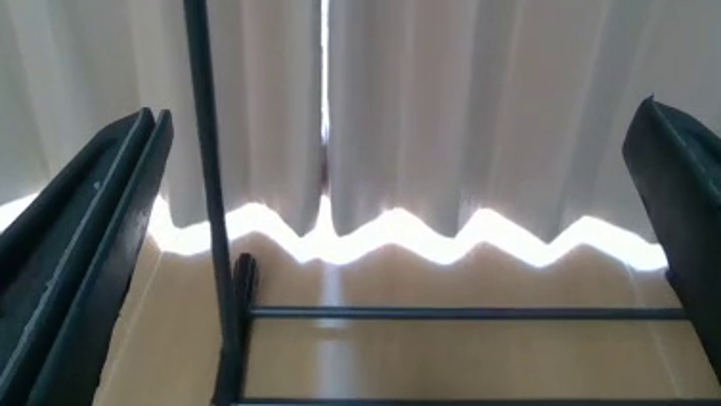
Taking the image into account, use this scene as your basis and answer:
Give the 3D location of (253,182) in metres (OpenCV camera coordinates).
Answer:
(-0.196, -0.039, 1.134)

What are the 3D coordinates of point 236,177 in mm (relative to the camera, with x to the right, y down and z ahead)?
(-224, -48, 1113)

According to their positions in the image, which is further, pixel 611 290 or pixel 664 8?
pixel 611 290

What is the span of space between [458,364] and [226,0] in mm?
641

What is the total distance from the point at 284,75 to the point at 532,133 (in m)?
0.407

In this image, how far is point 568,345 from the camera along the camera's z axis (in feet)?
3.280

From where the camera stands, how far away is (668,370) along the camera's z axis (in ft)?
3.199

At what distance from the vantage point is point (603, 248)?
1.134m

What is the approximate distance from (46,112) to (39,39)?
5.61 inches

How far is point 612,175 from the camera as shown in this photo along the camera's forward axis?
105.2 cm

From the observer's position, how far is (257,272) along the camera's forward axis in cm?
108.8

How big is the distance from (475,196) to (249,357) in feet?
1.529

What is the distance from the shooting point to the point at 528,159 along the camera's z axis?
102.6cm

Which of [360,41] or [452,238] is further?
[452,238]

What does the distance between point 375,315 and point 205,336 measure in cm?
27.1

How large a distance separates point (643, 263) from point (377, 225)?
0.477m

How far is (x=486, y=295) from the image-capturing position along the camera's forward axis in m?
1.076

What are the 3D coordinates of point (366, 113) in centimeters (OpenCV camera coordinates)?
(0.8, -14.5, 99.8)

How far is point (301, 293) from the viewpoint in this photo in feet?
3.473

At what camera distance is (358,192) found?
1093 millimetres

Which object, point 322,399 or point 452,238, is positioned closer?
point 322,399
